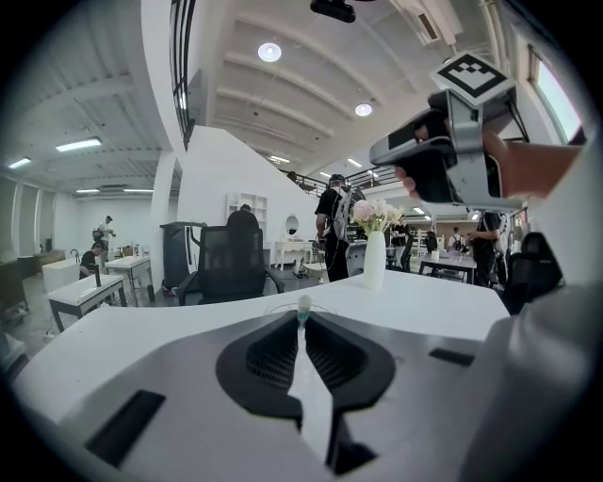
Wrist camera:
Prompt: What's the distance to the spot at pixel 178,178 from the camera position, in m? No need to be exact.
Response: approx. 2.90 m

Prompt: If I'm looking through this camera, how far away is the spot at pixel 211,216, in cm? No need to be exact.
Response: approx. 307 cm

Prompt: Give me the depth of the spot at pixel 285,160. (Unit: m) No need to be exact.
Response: approx. 8.64 m

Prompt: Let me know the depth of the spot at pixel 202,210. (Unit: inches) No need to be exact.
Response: approx. 117 in

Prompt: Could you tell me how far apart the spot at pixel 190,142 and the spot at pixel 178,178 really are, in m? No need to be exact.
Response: approx. 0.99 m

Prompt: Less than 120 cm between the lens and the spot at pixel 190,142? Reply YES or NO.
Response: NO

